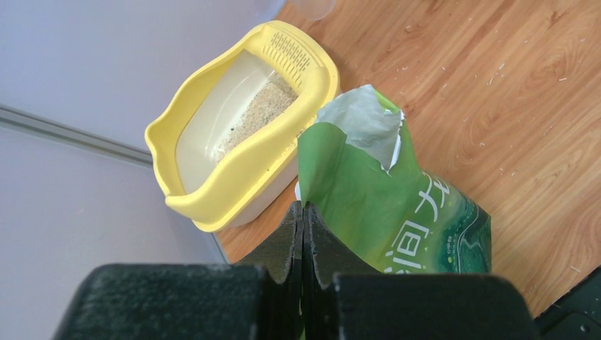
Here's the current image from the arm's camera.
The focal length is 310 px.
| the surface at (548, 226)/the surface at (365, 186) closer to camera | The surface at (365, 186) |
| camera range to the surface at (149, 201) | 66 centimeters |
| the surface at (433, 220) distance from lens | 22 centimeters |
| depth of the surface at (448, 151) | 40 centimeters |
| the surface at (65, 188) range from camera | 54 centimeters |
